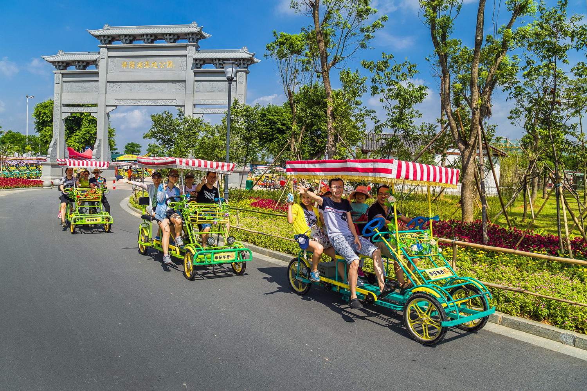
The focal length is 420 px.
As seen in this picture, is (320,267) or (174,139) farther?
(174,139)

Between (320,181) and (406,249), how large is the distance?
379 cm

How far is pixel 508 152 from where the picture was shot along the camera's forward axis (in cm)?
2519

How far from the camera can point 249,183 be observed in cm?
3170

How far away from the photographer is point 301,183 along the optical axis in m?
6.29

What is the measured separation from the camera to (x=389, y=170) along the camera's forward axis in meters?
5.26

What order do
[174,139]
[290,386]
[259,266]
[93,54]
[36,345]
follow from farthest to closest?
1. [93,54]
2. [174,139]
3. [259,266]
4. [36,345]
5. [290,386]

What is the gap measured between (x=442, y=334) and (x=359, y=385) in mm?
1336

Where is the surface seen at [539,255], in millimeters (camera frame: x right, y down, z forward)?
(3385, 823, 5773)

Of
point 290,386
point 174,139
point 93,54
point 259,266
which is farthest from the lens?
point 93,54

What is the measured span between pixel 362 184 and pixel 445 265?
4.31 metres

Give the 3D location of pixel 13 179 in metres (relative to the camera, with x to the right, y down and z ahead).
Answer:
(-21.47, -1.20, 32.22)

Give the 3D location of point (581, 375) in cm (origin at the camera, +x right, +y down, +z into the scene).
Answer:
(287, 180, 420)

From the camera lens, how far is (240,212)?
1600 centimetres

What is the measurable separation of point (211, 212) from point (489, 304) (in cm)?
507

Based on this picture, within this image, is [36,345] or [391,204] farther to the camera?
[391,204]

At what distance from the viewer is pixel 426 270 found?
527 centimetres

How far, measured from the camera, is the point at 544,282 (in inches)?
248

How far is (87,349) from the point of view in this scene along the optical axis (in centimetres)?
440

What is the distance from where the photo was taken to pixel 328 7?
1425cm

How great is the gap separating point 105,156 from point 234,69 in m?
30.8

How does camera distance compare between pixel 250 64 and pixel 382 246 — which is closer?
pixel 382 246

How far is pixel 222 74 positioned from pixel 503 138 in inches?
954
